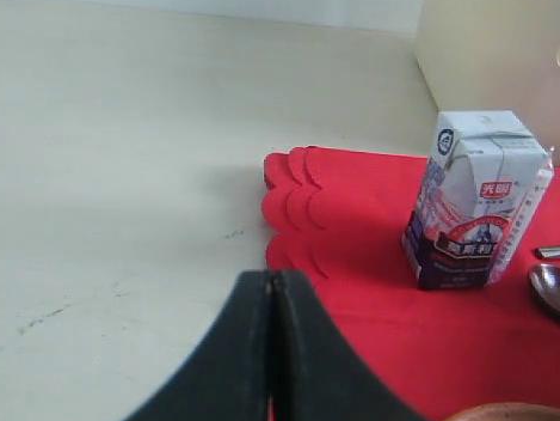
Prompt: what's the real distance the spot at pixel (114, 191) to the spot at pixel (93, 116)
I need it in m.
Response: 0.102 meters

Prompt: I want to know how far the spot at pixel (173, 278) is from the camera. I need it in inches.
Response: 14.1 inches

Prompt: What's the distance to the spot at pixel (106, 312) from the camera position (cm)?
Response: 33.5 centimeters

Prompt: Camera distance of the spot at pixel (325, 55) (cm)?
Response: 60.8 centimeters

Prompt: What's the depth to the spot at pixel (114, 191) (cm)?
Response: 41.3 centimeters

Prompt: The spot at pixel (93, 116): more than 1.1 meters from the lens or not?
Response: no

